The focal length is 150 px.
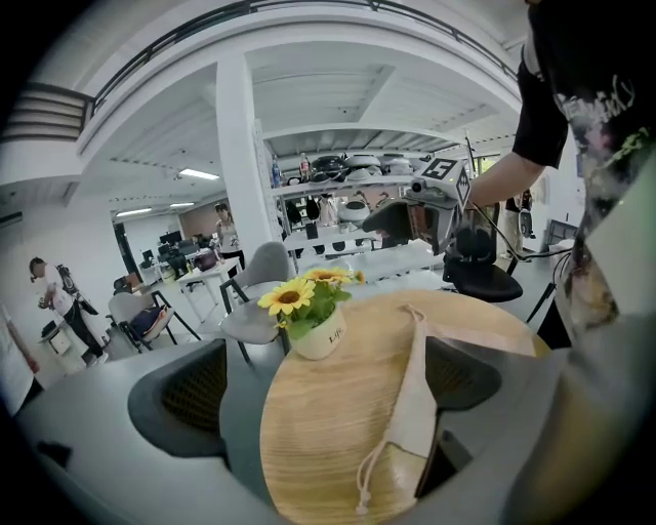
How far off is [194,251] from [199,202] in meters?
1.717

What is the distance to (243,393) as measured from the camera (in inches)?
35.15

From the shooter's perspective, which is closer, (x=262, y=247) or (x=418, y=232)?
(x=418, y=232)

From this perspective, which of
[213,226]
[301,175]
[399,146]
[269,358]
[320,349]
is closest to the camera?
[320,349]

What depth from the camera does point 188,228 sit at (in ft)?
13.572

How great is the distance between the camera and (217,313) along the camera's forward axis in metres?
2.162

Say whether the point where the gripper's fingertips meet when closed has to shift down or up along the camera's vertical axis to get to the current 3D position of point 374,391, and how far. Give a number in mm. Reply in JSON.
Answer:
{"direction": "down", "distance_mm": 153}

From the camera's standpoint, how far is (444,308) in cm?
34.7

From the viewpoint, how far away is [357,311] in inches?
15.82

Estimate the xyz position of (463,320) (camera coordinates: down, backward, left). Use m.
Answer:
(0.134, -0.291, -0.317)

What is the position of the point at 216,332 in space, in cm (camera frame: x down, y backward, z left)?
(91.8, -170.6, 152.7)

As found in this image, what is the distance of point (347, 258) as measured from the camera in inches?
73.57

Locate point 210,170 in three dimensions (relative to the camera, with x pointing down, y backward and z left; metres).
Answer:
(-2.260, -2.838, 2.888)

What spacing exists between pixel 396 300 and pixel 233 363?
5.046 ft

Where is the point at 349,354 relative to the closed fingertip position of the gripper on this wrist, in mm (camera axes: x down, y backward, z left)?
(126, -173, -29)

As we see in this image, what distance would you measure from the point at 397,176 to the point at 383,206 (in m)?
1.090

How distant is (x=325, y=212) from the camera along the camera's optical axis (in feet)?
5.433

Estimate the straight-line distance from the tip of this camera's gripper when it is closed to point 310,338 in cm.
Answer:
18.1

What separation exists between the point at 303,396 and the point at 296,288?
0.619ft

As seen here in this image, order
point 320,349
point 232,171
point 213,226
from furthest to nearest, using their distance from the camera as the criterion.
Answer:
point 213,226 → point 232,171 → point 320,349

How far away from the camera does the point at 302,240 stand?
4.135 ft

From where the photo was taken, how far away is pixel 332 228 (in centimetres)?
144.9

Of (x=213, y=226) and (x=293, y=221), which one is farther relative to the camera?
(x=213, y=226)

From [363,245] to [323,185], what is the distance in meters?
1.231

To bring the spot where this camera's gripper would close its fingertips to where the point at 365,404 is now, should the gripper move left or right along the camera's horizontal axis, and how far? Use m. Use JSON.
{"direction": "right", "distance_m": 0.045}

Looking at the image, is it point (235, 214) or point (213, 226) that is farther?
point (213, 226)

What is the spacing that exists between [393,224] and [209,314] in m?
2.996
